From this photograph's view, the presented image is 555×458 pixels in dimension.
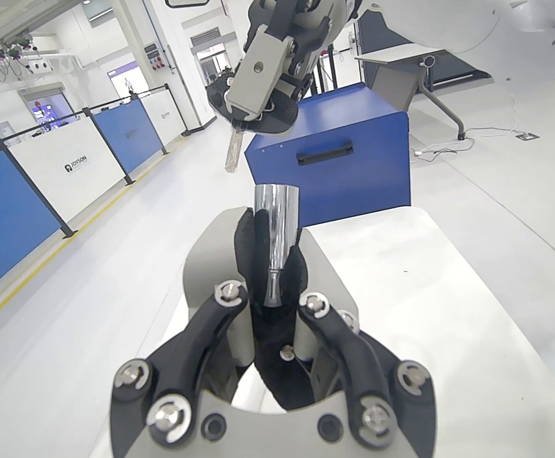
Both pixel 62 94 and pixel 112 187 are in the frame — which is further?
pixel 62 94

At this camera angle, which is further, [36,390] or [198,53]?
[198,53]

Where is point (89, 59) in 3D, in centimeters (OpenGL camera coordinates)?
(-378.9, 341.1, -527.9)

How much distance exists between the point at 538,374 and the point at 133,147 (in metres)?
5.231

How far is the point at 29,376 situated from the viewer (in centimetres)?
138.5

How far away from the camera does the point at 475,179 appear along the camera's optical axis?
1.773 metres

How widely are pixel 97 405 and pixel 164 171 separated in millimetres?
3693

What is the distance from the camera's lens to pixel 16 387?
4.396 ft

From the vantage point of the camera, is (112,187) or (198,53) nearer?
(112,187)

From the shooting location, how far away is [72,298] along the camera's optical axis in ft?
6.334

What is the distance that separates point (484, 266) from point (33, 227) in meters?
3.852

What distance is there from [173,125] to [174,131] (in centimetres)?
13.1

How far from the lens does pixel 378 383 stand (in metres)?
0.064

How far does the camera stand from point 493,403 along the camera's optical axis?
0.295 metres

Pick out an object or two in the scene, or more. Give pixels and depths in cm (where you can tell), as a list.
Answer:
- silver black-headed key (232, 151)
- chrome cylinder lock (274, 211): 11.6 cm

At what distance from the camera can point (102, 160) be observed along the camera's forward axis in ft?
12.509

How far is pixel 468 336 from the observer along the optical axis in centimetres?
37.2

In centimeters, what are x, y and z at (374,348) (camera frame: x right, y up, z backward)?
(2.9, -3.6, -8.0)
